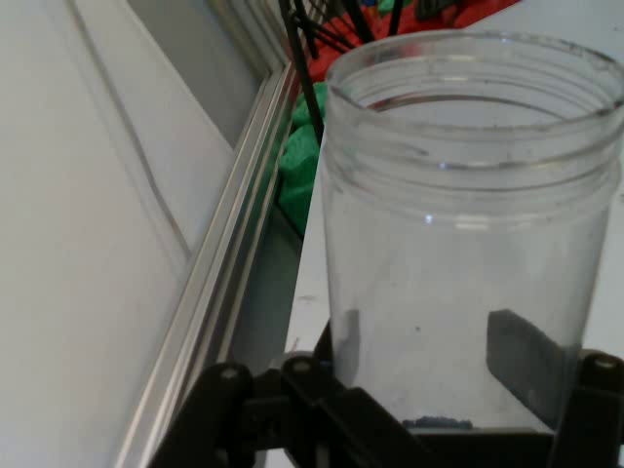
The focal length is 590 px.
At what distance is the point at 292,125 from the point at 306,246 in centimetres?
46.7

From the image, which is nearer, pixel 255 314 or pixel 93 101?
pixel 93 101

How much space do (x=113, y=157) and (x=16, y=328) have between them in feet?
0.834

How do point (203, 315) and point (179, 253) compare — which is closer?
point (203, 315)

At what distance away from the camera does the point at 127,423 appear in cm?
57.7

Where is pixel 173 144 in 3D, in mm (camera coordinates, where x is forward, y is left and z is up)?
(824, 194, 125)

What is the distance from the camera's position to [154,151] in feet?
2.566

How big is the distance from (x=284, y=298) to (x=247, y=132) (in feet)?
0.914

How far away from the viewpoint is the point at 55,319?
0.570 metres

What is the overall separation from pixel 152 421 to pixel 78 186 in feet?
0.887

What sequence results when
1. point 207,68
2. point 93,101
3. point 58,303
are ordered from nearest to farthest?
1. point 58,303
2. point 93,101
3. point 207,68

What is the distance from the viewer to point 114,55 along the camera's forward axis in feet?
2.536

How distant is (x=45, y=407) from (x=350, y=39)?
2.786ft

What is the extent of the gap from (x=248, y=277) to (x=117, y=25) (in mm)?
386

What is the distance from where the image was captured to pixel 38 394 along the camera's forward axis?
52.8cm

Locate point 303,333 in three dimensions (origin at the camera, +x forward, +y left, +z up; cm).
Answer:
(50.7, 0.7, -8.6)

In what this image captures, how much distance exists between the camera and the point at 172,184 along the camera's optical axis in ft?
2.602

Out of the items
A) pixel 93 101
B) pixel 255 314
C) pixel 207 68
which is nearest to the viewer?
pixel 93 101

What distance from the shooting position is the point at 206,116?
0.928 metres

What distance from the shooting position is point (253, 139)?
92.8 cm

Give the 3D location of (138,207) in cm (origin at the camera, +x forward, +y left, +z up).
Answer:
(72.4, 21.2, 3.4)

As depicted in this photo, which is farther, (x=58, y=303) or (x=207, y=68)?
(x=207, y=68)

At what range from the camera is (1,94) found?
1.969 feet
